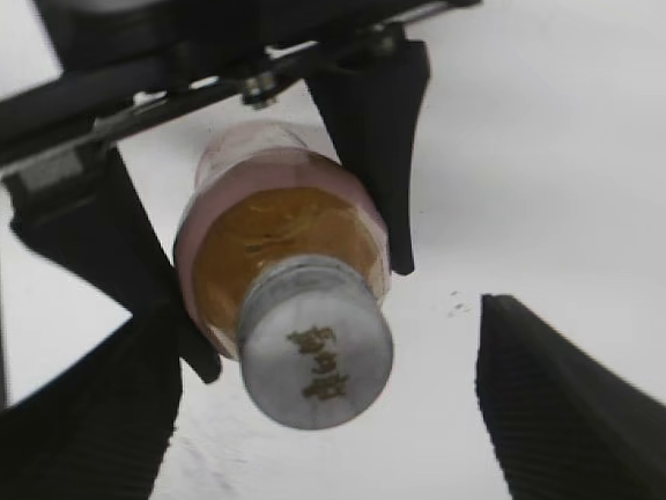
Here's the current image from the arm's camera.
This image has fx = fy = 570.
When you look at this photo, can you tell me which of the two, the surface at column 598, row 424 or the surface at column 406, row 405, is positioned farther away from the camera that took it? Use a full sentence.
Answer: Of the two, the surface at column 598, row 424 and the surface at column 406, row 405, the farther is the surface at column 406, row 405.
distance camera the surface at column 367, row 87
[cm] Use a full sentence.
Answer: Measured from the camera, the surface at column 367, row 87 is 14.6 centimetres away.
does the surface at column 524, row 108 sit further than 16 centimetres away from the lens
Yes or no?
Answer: Yes
